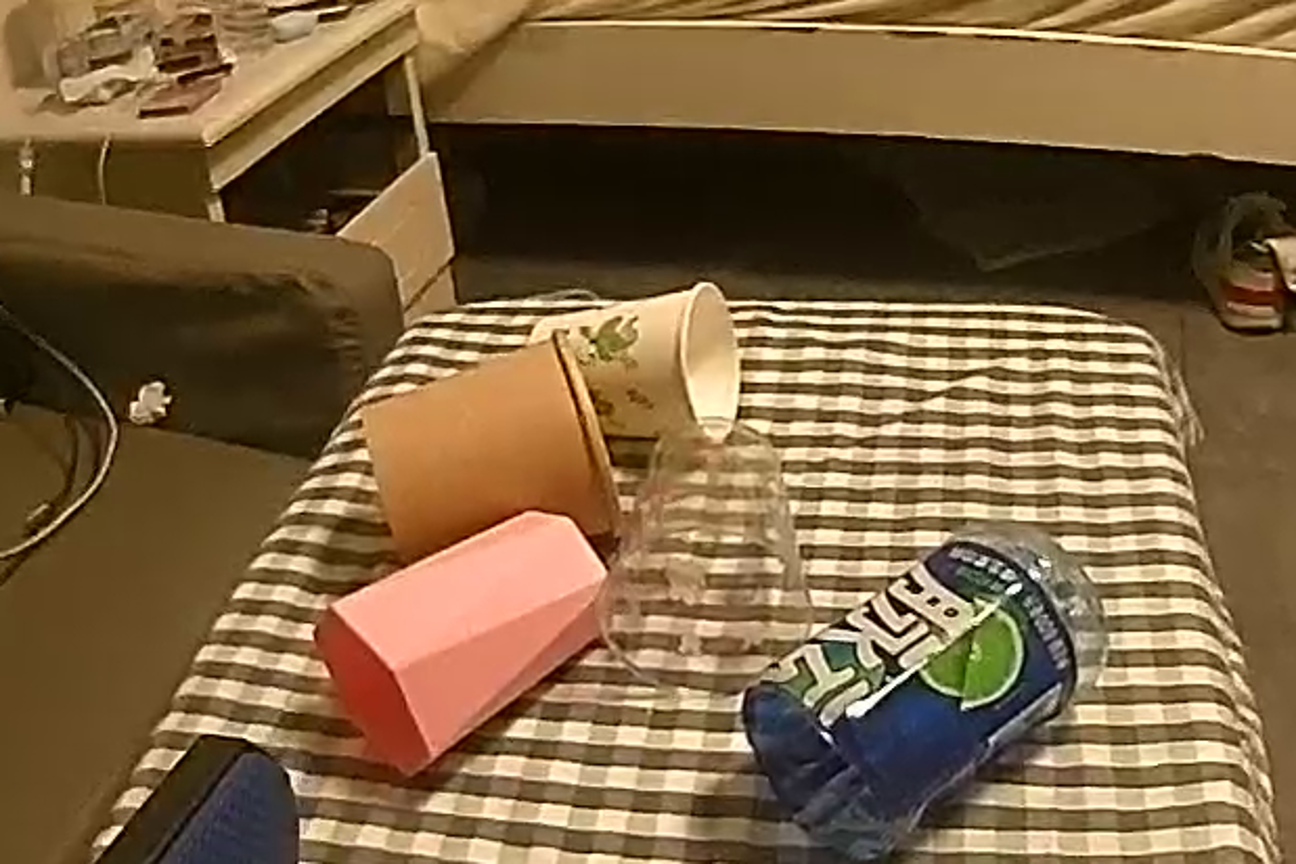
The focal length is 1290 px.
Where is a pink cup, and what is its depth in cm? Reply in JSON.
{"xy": [426, 653], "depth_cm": 39.3}
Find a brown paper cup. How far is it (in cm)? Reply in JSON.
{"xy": [484, 444], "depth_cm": 46.7}
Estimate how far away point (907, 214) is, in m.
1.903
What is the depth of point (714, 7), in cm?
150.9
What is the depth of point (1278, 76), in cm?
141.1
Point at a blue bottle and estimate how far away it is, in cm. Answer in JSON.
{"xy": [903, 699], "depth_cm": 36.9}
